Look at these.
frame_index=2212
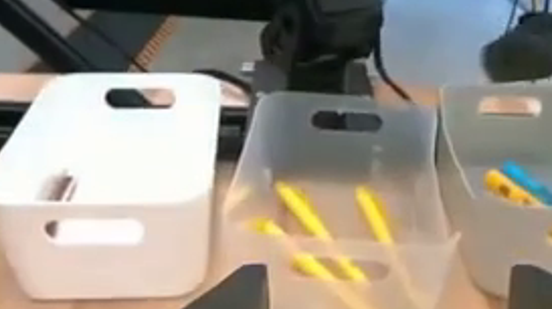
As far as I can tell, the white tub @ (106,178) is 21.9 inches from the camera.
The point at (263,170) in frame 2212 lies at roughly 20.9 inches from the camera.
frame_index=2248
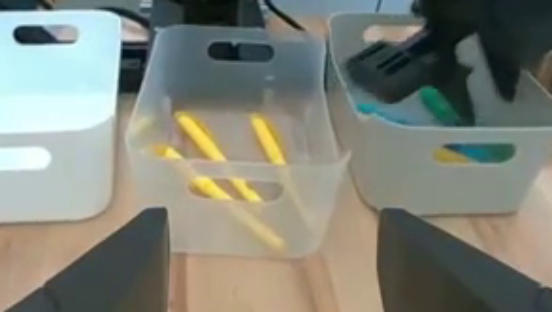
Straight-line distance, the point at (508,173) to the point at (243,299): 8.1 inches.
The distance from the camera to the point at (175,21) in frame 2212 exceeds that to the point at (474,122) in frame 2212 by 14.4 inches.
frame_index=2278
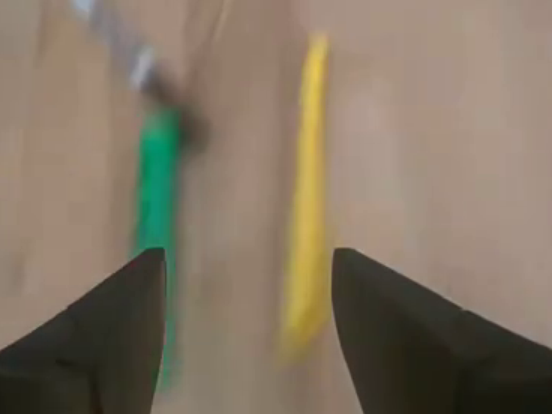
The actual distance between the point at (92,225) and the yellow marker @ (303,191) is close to 4.2 inches.
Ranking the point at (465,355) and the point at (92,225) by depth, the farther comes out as the point at (92,225).
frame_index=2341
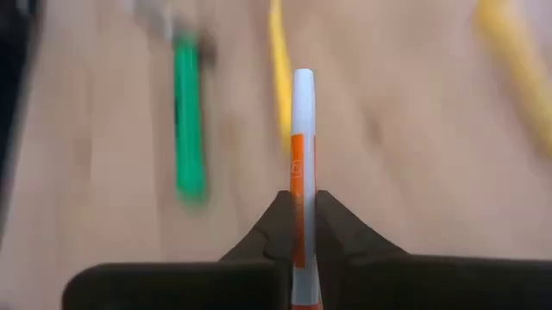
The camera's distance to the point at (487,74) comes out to 7.3 inches.
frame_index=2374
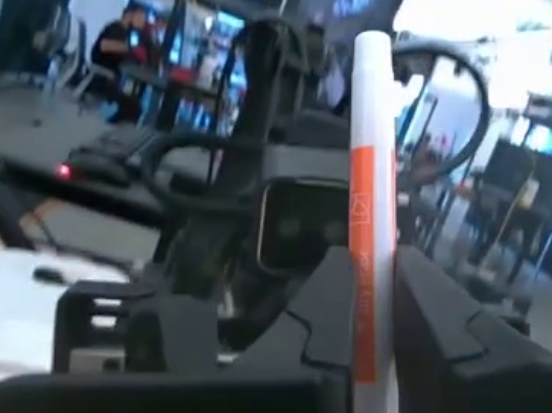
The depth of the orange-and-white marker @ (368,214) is 3.8 inches.
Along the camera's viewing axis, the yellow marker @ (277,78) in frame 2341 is 7.5 inches out.
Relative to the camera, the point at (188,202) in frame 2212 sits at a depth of 15.6 inches.
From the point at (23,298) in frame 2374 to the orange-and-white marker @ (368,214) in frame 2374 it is 22.3 inches.
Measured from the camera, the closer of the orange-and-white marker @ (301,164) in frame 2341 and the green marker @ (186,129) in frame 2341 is the orange-and-white marker.
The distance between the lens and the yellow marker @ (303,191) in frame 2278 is 8.4 inches.
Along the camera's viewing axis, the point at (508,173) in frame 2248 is 17.4 inches out.
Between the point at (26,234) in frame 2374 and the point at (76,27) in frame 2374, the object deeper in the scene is the point at (76,27) in frame 2374.
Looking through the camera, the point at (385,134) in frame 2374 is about 3.9 inches away.
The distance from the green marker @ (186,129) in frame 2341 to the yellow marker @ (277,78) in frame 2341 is 2.7 inches.
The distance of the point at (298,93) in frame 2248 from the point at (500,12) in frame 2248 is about 8.2 inches.
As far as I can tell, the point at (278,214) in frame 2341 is 3.3 inches from the camera.
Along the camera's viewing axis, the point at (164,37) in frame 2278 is 10.0 inches out.
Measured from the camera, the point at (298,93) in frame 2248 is 21.7 inches away.
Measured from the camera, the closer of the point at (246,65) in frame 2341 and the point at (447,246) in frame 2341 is the point at (447,246) in frame 2341.
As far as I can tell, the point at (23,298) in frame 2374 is 22.5 inches from the camera.
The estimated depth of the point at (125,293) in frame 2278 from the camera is 3.1 inches.
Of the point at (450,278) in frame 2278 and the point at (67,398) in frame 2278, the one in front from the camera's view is the point at (67,398) in frame 2278.
